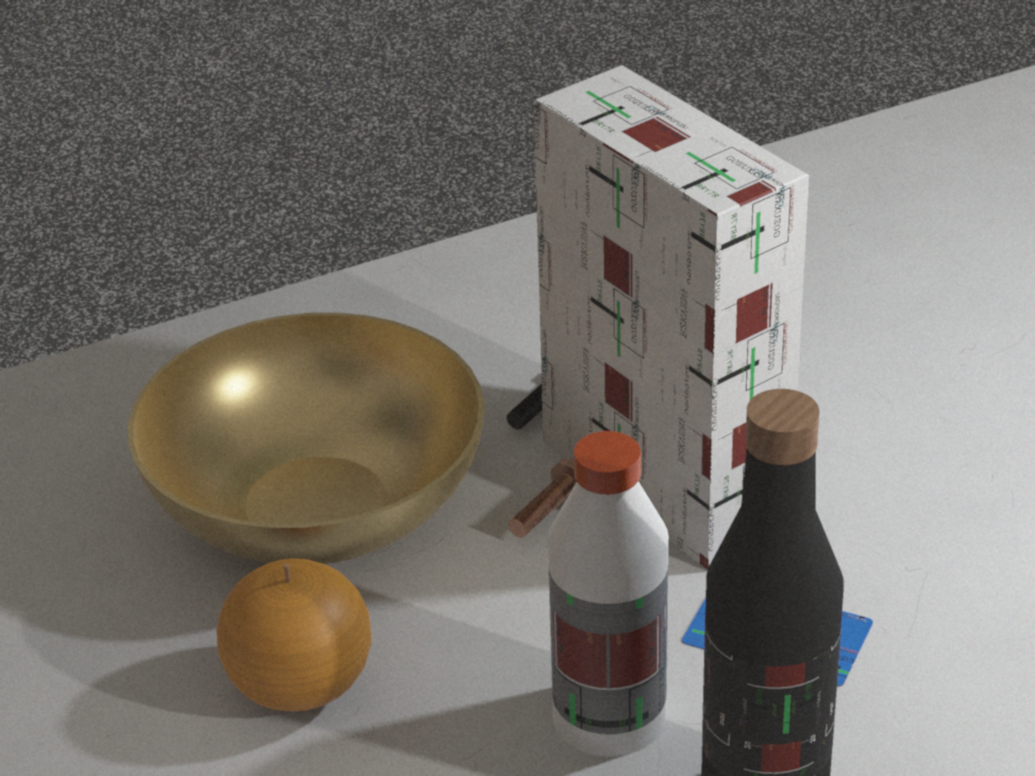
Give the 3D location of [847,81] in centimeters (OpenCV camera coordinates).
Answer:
(42.8, -39.8, 300.9)

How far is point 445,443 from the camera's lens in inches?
50.40

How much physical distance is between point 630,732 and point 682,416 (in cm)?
17.1

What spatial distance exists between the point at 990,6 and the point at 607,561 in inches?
89.81

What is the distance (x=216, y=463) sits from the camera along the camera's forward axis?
50.87 inches

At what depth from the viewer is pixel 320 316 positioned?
4.317 feet

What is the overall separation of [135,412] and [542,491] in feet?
0.734

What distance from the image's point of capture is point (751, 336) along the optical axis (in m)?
1.153

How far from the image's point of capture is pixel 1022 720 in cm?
113.0

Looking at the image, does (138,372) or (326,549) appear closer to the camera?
(326,549)

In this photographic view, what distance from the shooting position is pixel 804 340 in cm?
139.2

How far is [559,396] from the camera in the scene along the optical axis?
4.212 ft

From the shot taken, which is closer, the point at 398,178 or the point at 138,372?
the point at 138,372

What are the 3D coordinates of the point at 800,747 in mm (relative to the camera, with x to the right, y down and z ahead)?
(126, 160, 1032)

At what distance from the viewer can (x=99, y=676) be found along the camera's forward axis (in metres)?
1.175

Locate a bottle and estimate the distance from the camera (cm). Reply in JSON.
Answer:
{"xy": [608, 603], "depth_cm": 106.0}

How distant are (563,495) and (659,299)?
0.150m

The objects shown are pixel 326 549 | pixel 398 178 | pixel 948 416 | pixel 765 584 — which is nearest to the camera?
pixel 765 584
